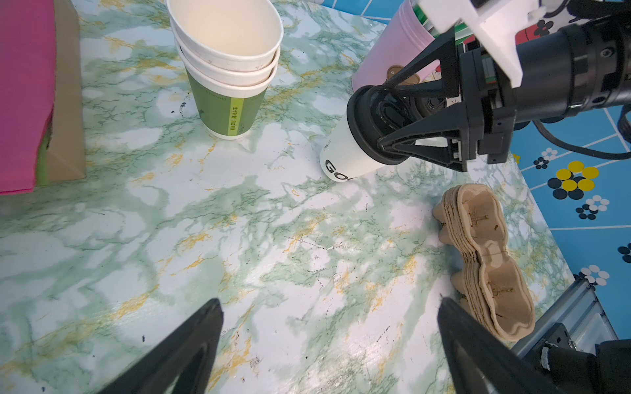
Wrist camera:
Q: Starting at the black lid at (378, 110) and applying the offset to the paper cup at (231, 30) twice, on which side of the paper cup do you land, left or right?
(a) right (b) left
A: b
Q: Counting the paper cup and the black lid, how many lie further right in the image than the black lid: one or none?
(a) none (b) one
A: a
